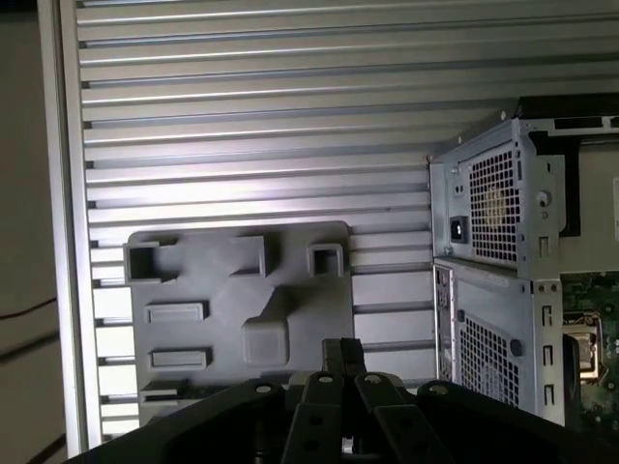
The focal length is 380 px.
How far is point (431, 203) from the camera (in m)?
0.368
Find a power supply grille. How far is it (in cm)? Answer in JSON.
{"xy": [495, 200], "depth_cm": 26.9}
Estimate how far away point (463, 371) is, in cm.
30.7
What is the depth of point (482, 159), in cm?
28.8
